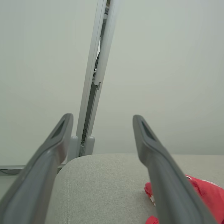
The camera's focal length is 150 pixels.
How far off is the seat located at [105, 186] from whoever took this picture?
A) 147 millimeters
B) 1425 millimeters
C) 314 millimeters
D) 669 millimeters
C

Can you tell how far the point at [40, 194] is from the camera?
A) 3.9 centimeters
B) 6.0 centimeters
B

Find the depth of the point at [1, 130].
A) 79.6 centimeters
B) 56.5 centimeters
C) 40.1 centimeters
B

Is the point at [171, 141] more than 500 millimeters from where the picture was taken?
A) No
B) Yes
B

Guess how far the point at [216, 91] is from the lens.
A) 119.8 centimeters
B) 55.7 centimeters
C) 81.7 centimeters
C

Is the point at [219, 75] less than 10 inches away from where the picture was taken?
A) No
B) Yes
A

